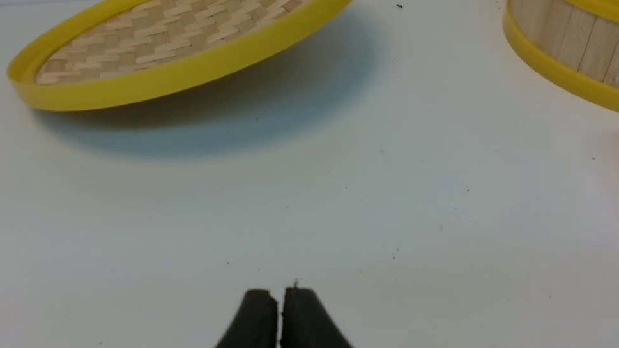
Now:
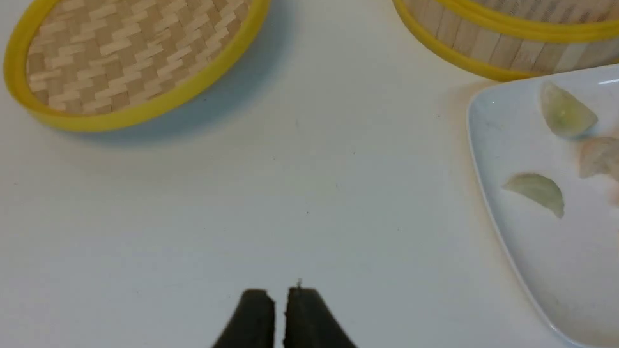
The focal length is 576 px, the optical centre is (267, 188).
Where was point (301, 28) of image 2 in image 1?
[389, 62]
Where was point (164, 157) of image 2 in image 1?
[189, 175]
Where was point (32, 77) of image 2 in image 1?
[44, 74]
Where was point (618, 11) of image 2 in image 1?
out of view
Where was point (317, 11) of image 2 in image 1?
[411, 48]
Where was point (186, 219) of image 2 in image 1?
[204, 250]
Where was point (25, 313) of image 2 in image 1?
out of view
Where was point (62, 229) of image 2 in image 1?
[21, 246]
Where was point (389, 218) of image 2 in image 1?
[532, 278]
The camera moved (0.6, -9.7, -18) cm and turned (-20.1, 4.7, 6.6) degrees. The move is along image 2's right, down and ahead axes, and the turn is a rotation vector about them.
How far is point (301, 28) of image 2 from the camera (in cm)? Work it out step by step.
Match in image 1: (389, 62)
Lens distortion: small
With the camera's turn undone = (389, 62) rotated by (20.1, -4.7, -6.6) degrees = (325, -187)
Shift in y = -187 - 28 = -215 px
Pixels from centre = -187 - 188 = -375 px
Depth = (focal length * move down - pixels from centre * move ahead) / shift = (576 * (-9.7) - (-375) * (-18)) / (-215) = (-5587.2 - 6750) / (-215) = -12337.2 / (-215) = 57.4 cm
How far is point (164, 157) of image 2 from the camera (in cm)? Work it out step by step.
Match in image 1: (189, 175)
Lens distortion: small
With the camera's turn undone = (189, 175) rotated by (20.1, -4.7, -6.6) degrees = (119, -26)
Shift in y = -26 - 157 = -183 px
Pixels from centre = -26 - 188 = -214 px
Depth = (focal length * move down - pixels from centre * move ahead) / shift = (576 * (-9.7) - (-214) * (-18)) / (-183) = (-5587.2 - 3852) / (-183) = -9439.2 / (-183) = 51.6 cm
